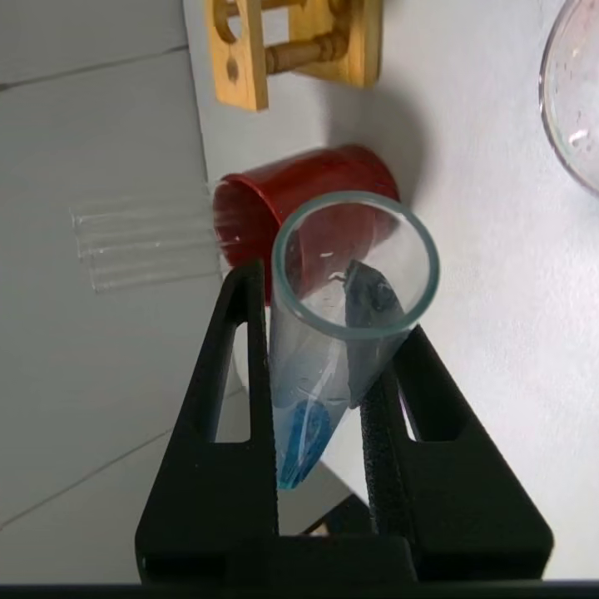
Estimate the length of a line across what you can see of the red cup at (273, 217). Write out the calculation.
Actual size: about 11.0 cm
Edge pixels: (224, 256), (363, 147)
Size in the image = sqrt((363 - 224)^2 + (256 - 147)^2) = 177 px
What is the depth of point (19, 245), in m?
0.453
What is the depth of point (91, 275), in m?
0.506
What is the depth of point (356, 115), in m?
0.334
